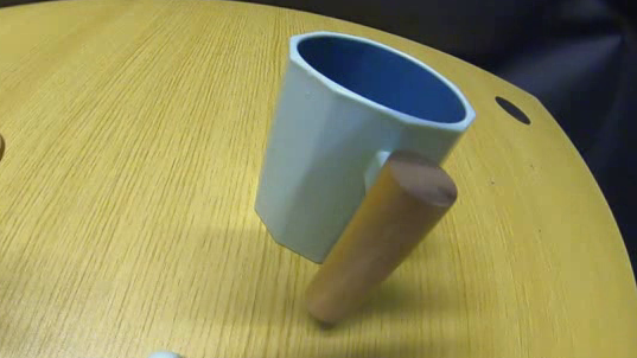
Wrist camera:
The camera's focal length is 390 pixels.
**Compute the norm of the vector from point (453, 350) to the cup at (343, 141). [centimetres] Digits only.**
13.0

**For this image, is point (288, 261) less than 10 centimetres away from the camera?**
No

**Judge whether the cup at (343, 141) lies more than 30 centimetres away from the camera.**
No

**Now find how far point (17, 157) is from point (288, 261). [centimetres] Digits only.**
17.9

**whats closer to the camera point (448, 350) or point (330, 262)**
point (330, 262)

